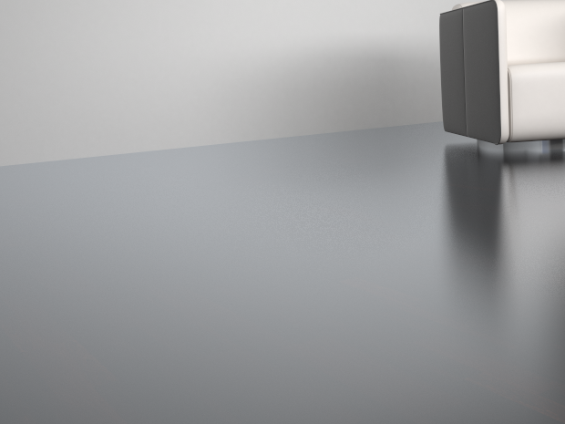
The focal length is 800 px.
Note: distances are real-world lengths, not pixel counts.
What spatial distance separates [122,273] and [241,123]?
10.2 feet

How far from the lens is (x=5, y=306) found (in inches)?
60.5

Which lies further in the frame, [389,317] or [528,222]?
[528,222]

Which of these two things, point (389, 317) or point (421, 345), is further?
point (389, 317)

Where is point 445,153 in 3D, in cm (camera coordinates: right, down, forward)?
(73, -26, 356)

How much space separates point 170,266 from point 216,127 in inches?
118

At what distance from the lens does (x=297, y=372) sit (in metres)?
1.10

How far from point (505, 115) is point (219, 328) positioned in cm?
230

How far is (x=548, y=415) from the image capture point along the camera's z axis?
91cm

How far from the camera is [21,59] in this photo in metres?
4.14

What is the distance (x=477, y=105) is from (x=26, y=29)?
230 centimetres

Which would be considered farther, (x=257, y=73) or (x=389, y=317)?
(x=257, y=73)

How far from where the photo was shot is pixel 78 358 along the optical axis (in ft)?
4.01

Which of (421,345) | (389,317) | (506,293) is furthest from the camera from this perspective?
(506,293)

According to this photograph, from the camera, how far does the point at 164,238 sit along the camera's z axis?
207 cm

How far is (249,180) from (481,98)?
1.16 meters

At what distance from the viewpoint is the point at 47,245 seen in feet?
6.80

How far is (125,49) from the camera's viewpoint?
4.38 meters

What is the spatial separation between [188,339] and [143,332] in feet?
0.30

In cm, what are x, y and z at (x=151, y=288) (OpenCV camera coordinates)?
(-25, 15, 159)

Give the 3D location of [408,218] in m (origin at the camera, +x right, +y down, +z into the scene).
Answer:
(0.34, 0.02, 2.12)

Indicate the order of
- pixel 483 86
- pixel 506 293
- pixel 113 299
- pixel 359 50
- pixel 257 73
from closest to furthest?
pixel 506 293
pixel 113 299
pixel 483 86
pixel 257 73
pixel 359 50

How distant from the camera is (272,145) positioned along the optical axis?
4.44 metres
